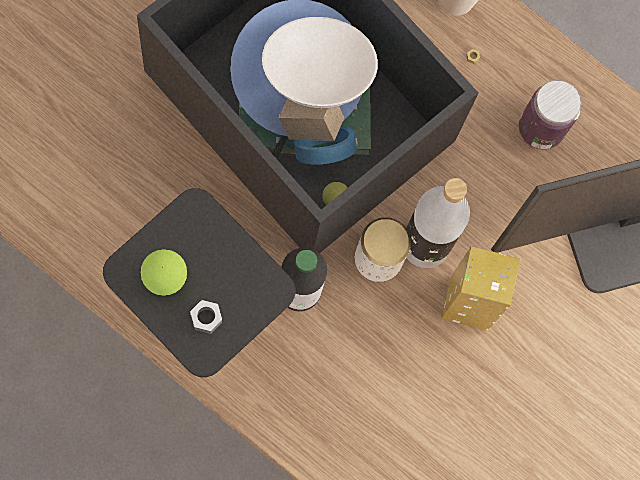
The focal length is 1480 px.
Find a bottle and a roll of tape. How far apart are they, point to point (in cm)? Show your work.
Bottle: pixel (438, 223), depth ≈ 207.1 cm
Roll of tape: pixel (327, 152), depth ≈ 218.7 cm
Difference in the image plane ≈ 18.7 cm
Depth difference = 218.7 - 207.1 = 11.6 cm
Distance = √(difference in the image plane² + depth difference²) = √(18.7² + 11.6²) = 22.0 cm
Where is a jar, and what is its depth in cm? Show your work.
Position in the image: (550, 114)
Edges: (530, 101), (570, 128)
Size in the image = √((570 - 530)² + (128 - 101)²) = 48 px
Real size ≈ 7.4 cm
Distance from the camera = focal length × real size / size in the image = 1480 × 7.4 / 48 = 228.2 cm
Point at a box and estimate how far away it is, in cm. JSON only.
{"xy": [480, 288], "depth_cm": 207.5}
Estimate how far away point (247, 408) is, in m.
2.20
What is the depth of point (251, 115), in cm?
222.7
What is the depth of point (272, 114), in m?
2.24
